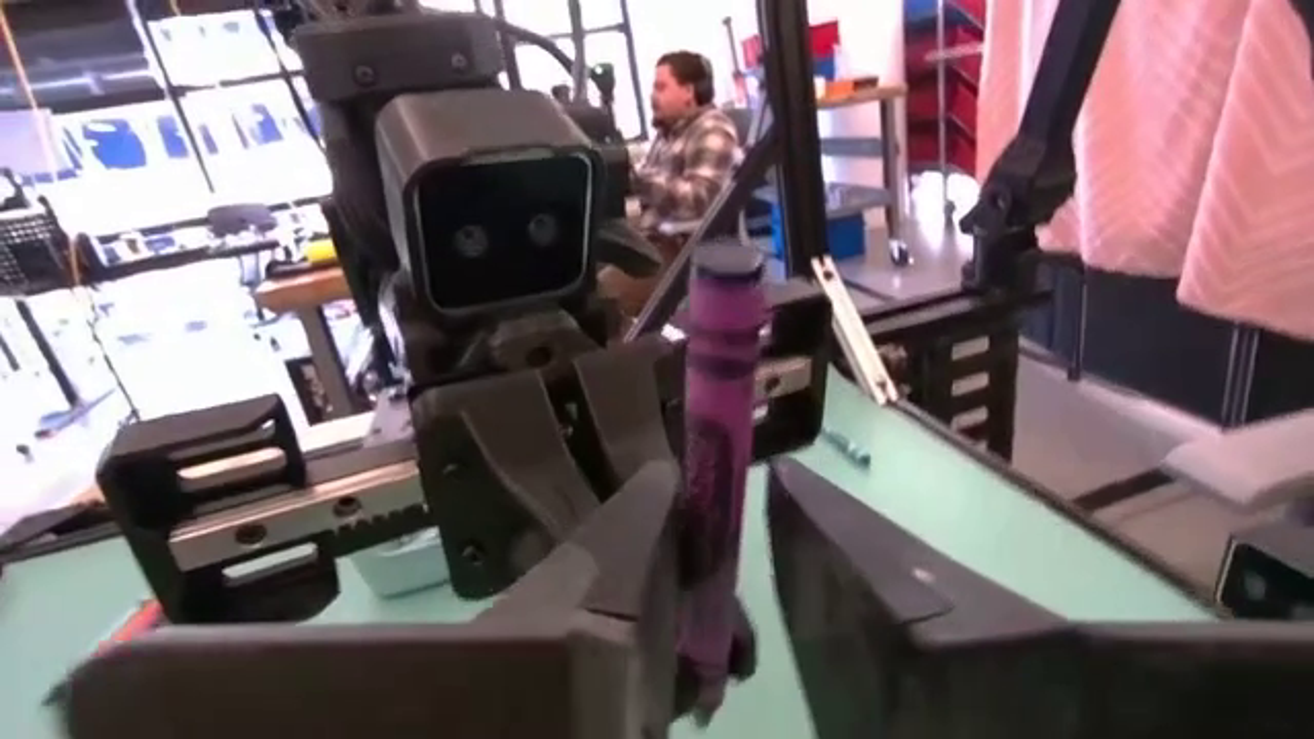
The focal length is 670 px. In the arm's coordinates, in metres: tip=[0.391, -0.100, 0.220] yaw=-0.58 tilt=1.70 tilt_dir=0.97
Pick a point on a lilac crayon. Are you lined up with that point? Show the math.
Lilac crayon: at (727, 300)
Spot straight below the gripper: (747, 644)
Error right in the image ~ 0.003 m
Error up in the image ~ -0.017 m (as if seen from straight overhead; perspective puts the point's pixel above the landing spot)
Image right, in the arm's axes = (cos(yaw), sin(yaw)) = (cos(-0.58), sin(-0.58)) = (0.836, -0.548)
Image up, in the arm's axes = (-sin(yaw), cos(yaw)) = (0.548, 0.836)
Move = error right * image right + error up * image up = 0.003 * (0.836, -0.548) + (-0.017) * (0.548, 0.836) = (-0.007, -0.016) m
Goal = tip + move = (0.391, -0.100) + (-0.007, -0.016) = (0.384, -0.116) m
Length of the move = sqrt((-0.007)**2 + (-0.016)**2) = 0.017 m
Lined up (within 0.02 m)? 0.017 < 0.02, so yes
